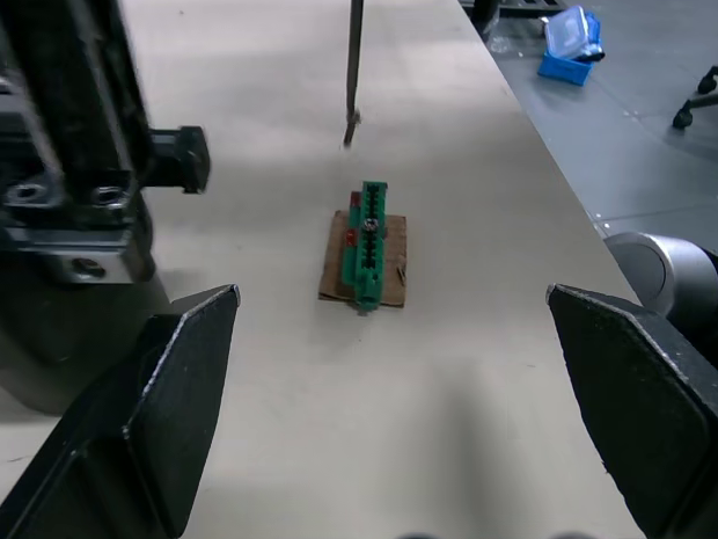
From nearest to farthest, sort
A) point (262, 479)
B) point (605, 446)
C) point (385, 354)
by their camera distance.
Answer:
point (605, 446) → point (262, 479) → point (385, 354)

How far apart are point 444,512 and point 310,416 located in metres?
0.040

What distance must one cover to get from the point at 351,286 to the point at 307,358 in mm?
28

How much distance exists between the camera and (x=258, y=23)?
276 mm

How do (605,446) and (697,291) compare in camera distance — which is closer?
(605,446)

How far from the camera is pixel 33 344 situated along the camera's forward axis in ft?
0.271

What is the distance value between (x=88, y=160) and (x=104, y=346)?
0.046m

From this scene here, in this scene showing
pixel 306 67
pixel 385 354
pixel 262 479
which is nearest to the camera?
pixel 262 479

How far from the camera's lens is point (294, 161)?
0.191 meters

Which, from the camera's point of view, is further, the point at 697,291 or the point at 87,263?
the point at 697,291

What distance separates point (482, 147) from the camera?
0.203 m

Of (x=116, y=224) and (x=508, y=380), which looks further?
(x=508, y=380)

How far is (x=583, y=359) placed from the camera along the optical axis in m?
0.087

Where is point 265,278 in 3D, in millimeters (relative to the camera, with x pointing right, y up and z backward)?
(-31, -3, -151)

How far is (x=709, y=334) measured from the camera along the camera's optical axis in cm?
29.3

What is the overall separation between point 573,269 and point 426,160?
7.5 cm

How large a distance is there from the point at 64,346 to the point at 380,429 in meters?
0.076

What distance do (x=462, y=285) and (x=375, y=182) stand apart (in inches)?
1.85

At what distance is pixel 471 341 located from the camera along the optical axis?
13.8cm

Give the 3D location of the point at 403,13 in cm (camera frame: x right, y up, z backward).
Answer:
(2.9, 16.6, -29.4)

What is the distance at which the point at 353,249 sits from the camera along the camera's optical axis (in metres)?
0.149

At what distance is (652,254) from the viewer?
11.96 inches

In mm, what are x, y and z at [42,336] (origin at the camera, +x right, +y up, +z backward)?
(-59, -12, -84)
